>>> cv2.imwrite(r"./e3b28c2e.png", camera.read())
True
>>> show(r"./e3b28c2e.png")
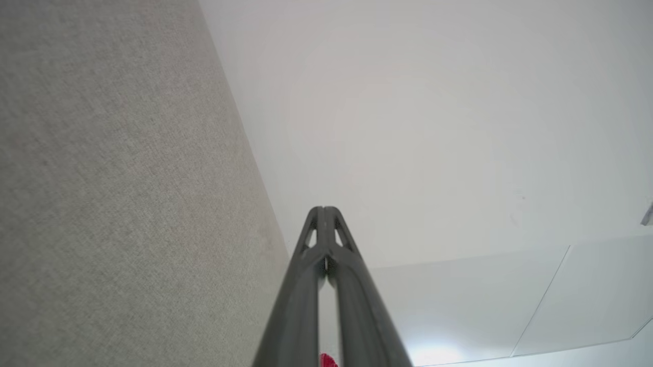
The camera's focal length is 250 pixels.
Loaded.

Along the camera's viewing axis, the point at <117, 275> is 14.6 centimetres out.
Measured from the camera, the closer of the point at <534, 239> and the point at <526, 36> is the point at <526, 36>.
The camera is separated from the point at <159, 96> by 20.0 centimetres.
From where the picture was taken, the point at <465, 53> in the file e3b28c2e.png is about 46.7 centimetres away.
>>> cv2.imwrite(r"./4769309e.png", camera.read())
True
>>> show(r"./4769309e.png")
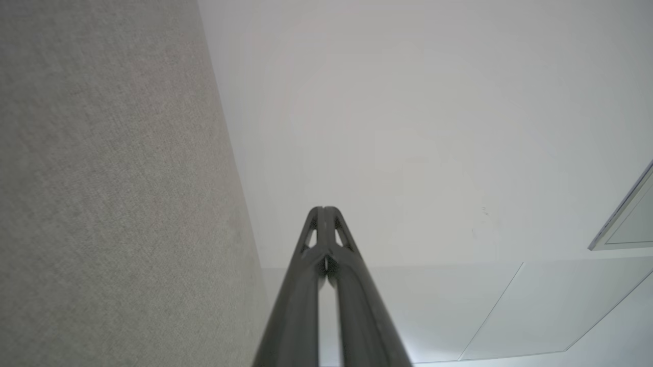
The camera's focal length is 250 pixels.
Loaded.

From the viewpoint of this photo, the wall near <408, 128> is 55.5 centimetres away.
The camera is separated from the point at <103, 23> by 15.2 centimetres.
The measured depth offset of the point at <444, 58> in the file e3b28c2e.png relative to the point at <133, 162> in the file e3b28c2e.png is 31.2 centimetres.
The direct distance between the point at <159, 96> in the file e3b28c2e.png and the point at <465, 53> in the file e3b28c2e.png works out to 50.6 centimetres.
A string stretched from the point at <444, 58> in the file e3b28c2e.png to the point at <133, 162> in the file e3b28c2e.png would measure 52.3 centimetres.
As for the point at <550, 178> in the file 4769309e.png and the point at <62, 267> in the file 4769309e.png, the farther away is the point at <550, 178> in the file 4769309e.png.
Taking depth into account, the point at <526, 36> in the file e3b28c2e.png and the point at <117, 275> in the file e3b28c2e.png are 63.9 centimetres apart.
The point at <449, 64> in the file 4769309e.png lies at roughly 47.7 centimetres from the camera.
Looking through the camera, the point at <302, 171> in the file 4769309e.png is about 62.8 centimetres away.
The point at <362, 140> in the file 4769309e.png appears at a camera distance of 57.9 centimetres.
